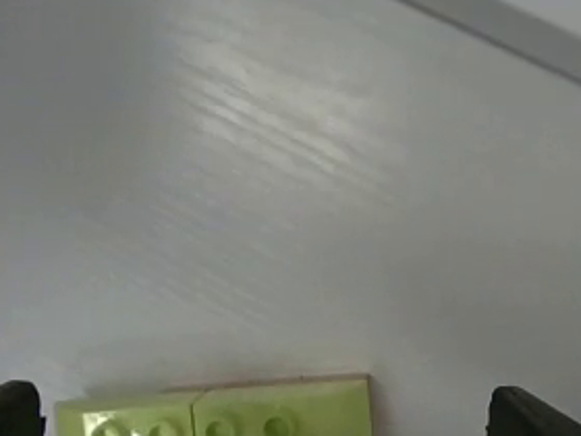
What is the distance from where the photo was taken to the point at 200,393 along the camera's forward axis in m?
0.233

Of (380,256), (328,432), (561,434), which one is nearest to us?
(561,434)

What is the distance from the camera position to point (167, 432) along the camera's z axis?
0.725 feet

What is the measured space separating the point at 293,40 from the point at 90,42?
0.204ft

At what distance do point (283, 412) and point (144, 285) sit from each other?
0.210 feet

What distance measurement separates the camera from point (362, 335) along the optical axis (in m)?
0.240

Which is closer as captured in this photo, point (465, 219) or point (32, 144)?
point (465, 219)

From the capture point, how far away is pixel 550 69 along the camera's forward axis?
0.762ft

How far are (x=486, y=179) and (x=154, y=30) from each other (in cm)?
10.8

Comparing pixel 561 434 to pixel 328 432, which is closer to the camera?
pixel 561 434

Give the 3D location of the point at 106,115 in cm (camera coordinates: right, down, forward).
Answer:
(-5.6, -3.1, 25.2)

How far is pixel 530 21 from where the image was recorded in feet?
0.748

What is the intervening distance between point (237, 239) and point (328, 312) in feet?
0.115

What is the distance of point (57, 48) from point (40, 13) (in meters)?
0.012

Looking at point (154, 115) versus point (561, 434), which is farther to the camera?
point (154, 115)

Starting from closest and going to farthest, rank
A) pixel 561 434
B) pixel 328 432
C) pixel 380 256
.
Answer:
pixel 561 434, pixel 328 432, pixel 380 256

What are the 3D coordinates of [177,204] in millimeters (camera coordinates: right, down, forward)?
(-34, -4, 249)

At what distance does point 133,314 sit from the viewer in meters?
0.251

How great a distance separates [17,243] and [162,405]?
7.5cm

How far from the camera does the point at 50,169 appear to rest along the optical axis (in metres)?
0.255

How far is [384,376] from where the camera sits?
0.239m

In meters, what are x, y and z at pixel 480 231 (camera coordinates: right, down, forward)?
(0.055, 0.004, 0.235)

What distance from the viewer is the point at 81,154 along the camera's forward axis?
0.253 m
